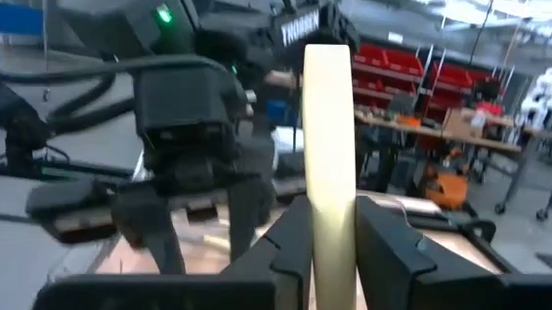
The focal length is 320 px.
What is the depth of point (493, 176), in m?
4.023
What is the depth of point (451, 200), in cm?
293.4
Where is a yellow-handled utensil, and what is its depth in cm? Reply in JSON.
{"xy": [329, 143], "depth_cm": 9.6}
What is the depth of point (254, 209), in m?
0.207
